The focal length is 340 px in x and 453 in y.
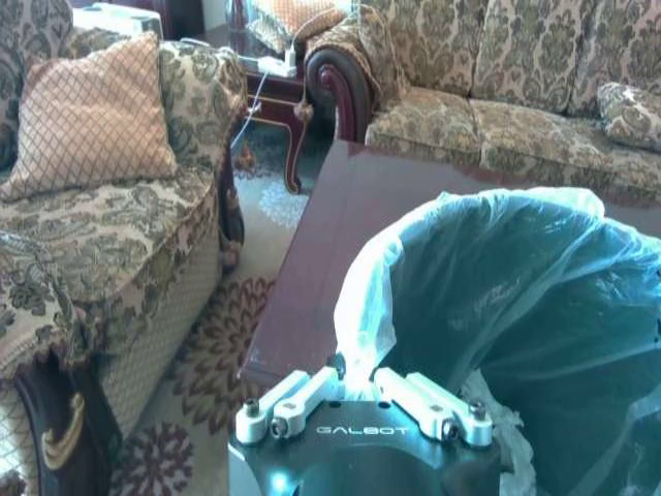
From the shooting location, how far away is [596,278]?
23.3cm

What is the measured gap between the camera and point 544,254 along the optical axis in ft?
0.781

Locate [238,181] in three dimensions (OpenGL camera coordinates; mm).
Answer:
(-593, 323, -2055)

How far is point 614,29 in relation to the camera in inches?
70.72

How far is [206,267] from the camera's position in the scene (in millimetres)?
1289

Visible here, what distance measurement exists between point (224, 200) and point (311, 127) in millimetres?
709

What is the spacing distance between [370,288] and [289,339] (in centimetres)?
47.4

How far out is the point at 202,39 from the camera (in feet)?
6.956

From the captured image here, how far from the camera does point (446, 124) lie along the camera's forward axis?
1.617m

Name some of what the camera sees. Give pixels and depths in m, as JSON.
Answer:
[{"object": "bin", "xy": [537, 310], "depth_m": 0.263}]

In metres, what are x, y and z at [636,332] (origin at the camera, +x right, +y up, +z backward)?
(0.207, -0.042, -0.229)

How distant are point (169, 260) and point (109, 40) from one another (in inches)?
31.07

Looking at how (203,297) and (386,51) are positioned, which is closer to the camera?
(203,297)

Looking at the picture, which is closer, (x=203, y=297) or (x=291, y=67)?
(x=203, y=297)

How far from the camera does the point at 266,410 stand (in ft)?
0.436

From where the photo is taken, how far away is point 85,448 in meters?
0.794

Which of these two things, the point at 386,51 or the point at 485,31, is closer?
the point at 386,51

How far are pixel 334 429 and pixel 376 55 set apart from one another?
5.592 ft
